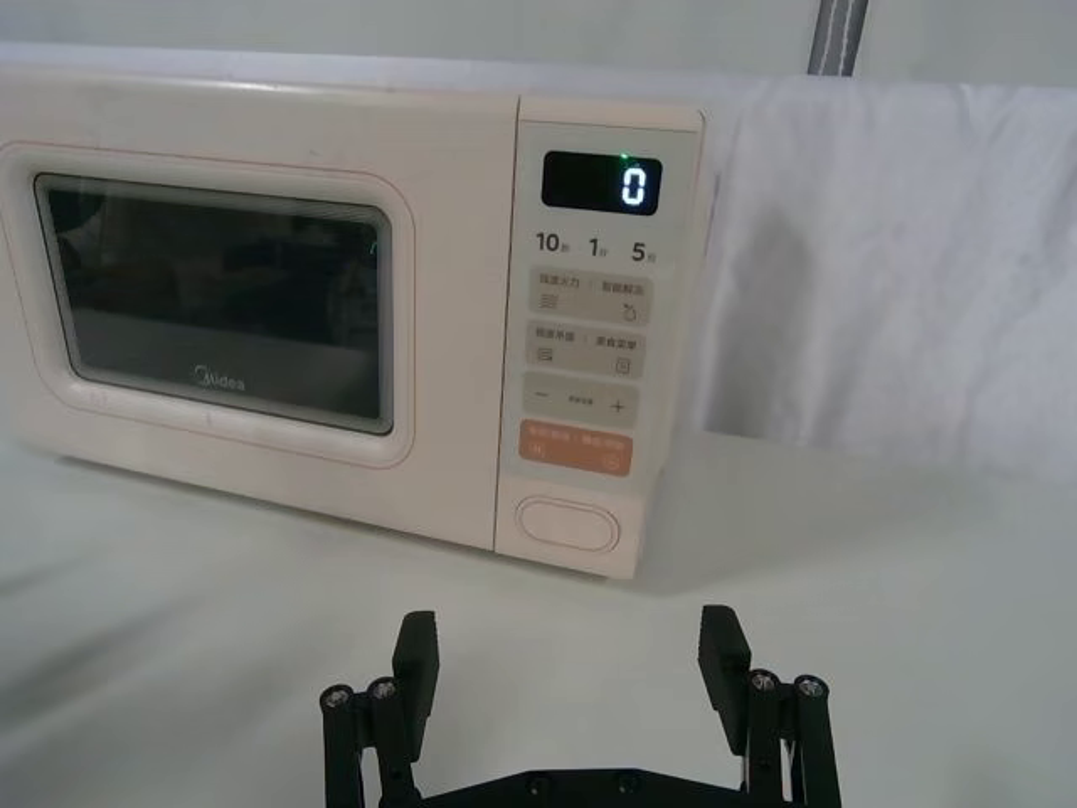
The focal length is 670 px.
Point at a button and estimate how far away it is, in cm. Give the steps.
Location: (571, 520)
Opposite edges: (515, 515), (618, 533)
Size in pixels = √((618 − 515)² + (533 − 515)²) = 105 px
Real size ≈ 5.7 cm
Depth = focal length × real size ÷ size in pixels = 670 × 5.7 ÷ 105 = 36.4 cm
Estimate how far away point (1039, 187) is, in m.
0.54
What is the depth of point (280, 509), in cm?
42.4
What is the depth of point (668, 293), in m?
0.30
